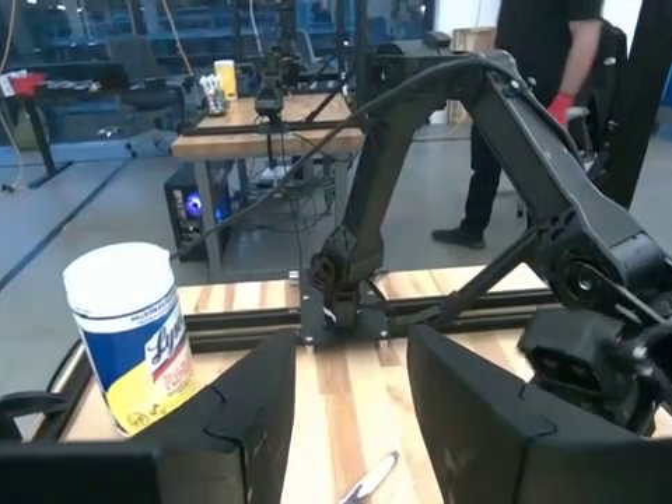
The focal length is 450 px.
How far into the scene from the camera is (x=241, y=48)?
3.169m

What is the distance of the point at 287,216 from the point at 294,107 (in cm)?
101.1

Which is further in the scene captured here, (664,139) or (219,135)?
(664,139)

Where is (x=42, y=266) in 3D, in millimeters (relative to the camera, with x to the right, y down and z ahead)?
(-1772, 89, 2637)

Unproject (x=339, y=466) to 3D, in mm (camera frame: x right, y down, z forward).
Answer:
(3, 233, 487)

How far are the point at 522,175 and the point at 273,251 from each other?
2280 millimetres

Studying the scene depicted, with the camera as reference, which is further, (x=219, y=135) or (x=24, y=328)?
(x=24, y=328)

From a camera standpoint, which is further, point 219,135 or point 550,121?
point 219,135

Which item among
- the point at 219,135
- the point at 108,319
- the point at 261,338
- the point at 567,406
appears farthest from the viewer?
the point at 219,135

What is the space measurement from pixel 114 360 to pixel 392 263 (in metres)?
2.188

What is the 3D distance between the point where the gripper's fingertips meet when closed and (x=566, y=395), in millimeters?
272

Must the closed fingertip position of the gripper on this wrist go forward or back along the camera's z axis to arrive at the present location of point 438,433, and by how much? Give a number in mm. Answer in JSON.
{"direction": "back", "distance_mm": 22}

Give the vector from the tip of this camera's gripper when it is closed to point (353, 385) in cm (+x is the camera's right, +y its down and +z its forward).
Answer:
(1.7, 15.5, 48.5)

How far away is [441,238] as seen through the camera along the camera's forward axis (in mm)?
2820

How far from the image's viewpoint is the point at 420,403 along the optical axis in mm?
96

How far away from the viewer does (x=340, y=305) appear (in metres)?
0.646

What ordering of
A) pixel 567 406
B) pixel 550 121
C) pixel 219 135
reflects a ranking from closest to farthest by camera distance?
1. pixel 567 406
2. pixel 550 121
3. pixel 219 135

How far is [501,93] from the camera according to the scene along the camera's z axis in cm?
37.1

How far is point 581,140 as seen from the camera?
248.0 centimetres

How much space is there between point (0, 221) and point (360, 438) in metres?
3.736

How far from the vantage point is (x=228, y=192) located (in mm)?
2866

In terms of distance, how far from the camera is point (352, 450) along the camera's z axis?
0.506 m

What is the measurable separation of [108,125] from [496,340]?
4618 millimetres

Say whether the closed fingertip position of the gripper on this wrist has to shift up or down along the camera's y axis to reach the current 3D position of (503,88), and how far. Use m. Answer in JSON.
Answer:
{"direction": "up", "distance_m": 0.151}

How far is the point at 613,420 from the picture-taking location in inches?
11.74

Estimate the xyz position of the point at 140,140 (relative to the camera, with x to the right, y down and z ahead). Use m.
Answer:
(-1.944, -1.106, 4.415)

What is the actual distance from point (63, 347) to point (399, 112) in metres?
2.112
